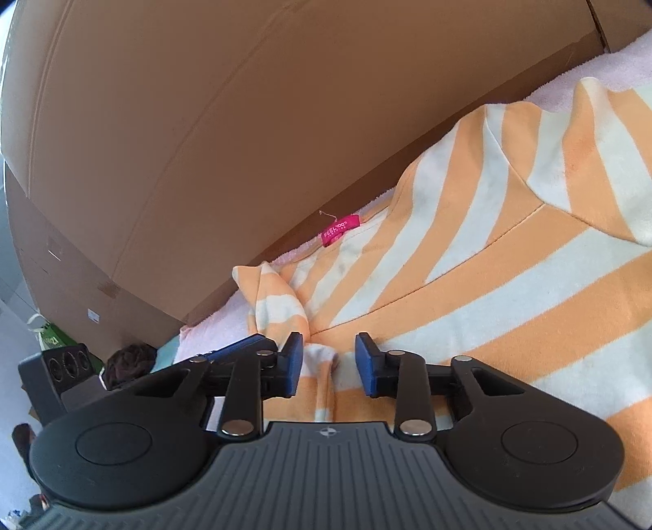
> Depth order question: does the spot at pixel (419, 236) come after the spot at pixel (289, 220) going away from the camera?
Nope.
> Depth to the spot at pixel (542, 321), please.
7.6 cm.
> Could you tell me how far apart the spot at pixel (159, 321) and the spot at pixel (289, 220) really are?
42.4 cm.
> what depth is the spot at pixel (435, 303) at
11.8 cm.
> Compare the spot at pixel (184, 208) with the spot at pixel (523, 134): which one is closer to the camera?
The spot at pixel (523, 134).
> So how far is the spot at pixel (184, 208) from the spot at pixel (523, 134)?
30.6 cm.
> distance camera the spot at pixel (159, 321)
55.2 cm.
